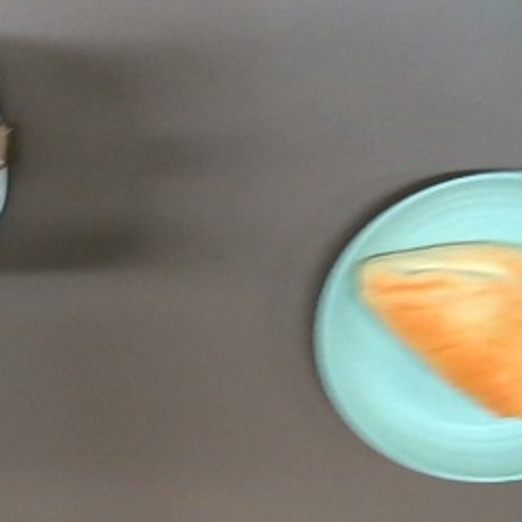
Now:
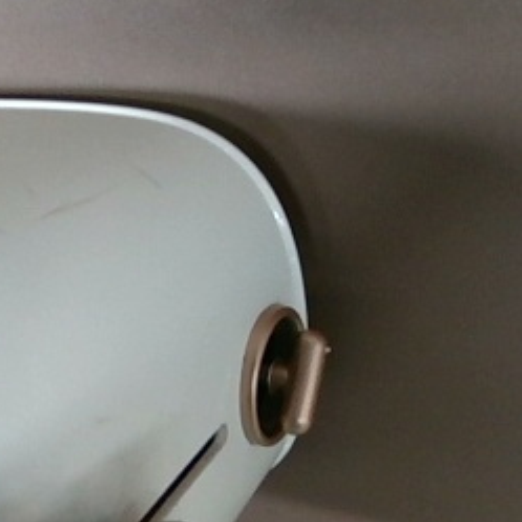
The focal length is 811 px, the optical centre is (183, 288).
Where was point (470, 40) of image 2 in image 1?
[76, 0]
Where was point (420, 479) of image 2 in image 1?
[67, 235]
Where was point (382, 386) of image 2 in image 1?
[45, 183]
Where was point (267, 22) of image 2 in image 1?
out of view
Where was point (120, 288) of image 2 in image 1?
out of view
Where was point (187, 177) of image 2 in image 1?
out of view
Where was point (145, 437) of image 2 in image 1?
out of view
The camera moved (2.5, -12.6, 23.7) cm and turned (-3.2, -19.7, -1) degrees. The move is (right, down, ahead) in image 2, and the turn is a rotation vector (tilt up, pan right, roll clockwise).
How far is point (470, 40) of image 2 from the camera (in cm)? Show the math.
Same point in image 1: (76, 0)
Lens distortion: small
Without the rotation = (76, 0) rotated by (3.2, 19.7, 1) degrees = (365, -57)
Disparity in x = 365 - 470 = -105 px
Pixels from centre = 365 - 183 = 182 px
Depth = (focal length * move right - pixels from centre * move ahead) / disparity = (811 * 2.5 - 182 * 23.7) / (-105) = (2027.5 - 4313.4) / (-105) = -2285.9 / (-105) = 21.8 cm
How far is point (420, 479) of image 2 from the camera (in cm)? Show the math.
Same point in image 1: (67, 235)
Lens distortion: small
Without the rotation = (67, 235) rotated by (3.2, 19.7, 1) degrees = (350, 188)
Disparity in y = 188 - 479 = -291 px
Pixels from centre = 188 - 288 = -100 px
Depth = (focal length * move down - pixels from centre * move ahead) / disparity = (811 * (-12.6) - (-100) * 23.7) / (-291) = (-10218.6 - (-2370)) / (-291) = -7848.6 / (-291) = 27.0 cm
